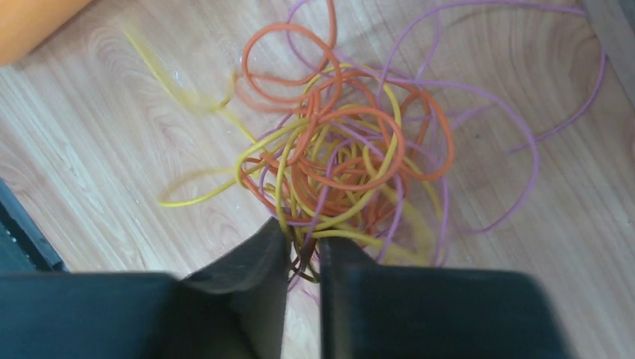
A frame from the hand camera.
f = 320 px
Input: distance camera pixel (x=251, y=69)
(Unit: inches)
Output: 5.9 in
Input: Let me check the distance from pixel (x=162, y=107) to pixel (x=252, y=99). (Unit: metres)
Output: 0.056 m
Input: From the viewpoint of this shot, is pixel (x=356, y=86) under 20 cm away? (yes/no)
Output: yes
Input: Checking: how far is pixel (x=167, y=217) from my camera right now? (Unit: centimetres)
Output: 20.2 cm
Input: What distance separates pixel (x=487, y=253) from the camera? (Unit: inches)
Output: 5.6 in
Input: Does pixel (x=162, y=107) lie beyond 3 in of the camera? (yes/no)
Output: yes
